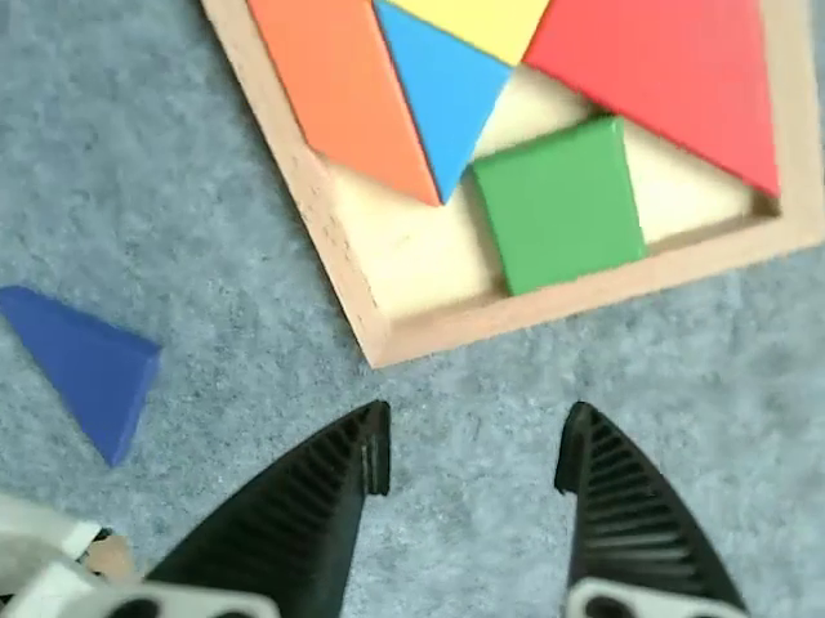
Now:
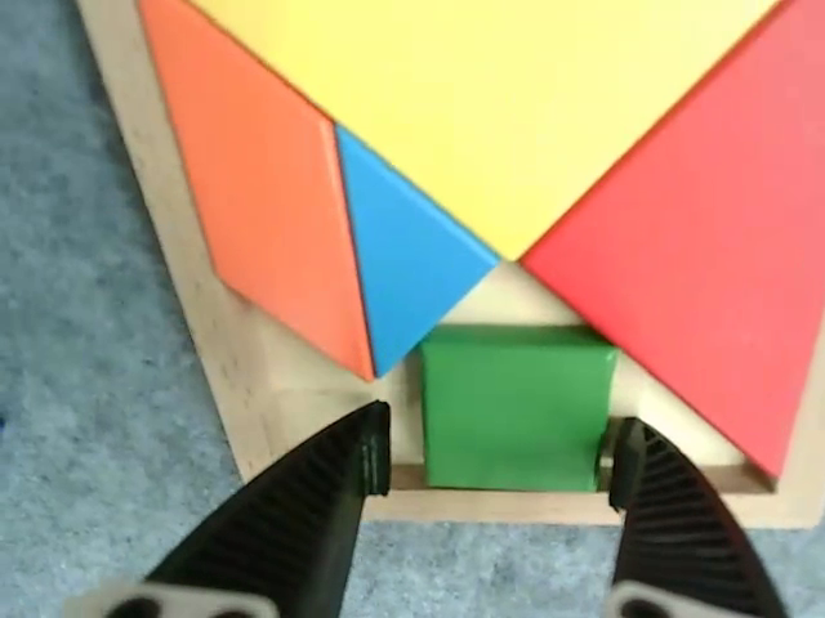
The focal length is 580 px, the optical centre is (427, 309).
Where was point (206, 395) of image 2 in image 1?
[313, 275]
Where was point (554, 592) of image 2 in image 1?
[631, 382]
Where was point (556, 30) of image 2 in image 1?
out of view
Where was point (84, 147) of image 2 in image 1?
[192, 85]
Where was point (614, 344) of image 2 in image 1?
[614, 116]
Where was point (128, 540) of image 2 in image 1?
[271, 438]
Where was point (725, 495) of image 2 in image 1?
[740, 229]
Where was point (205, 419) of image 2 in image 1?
[316, 297]
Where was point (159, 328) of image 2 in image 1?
[268, 225]
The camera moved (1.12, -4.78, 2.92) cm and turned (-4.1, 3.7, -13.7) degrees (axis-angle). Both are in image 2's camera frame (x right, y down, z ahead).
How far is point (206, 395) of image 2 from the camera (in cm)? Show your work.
In image 1: (313, 275)
Lens distortion: small
Without the rotation = (313, 275) rotated by (4.1, -3.7, 13.7) degrees = (289, 201)
Disparity in y = 201 - 395 = -194 px
Pixels from centre = 201 - 309 = -108 px
Depth = (focal length * move down - pixels from centre * move ahead) / disparity = (580 * (-4.78) - (-108) * 2.92) / (-194) = (-2772.4 - (-315.36)) / (-194) = -2457.04 / (-194) = 12.7 cm
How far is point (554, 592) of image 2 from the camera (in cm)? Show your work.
In image 1: (631, 382)
Lens distortion: small
Without the rotation = (631, 382) rotated by (4.1, -3.7, 13.7) degrees = (571, 380)
Disparity in y = 380 - 592 = -212 px
Pixels from centre = 380 - 309 = 71 px
Depth = (focal length * move down - pixels from centre * move ahead) / disparity = (580 * (-4.78) - 71 * 2.92) / (-212) = (-2772.4 - 207.32) / (-212) = -2979.72 / (-212) = 14.1 cm
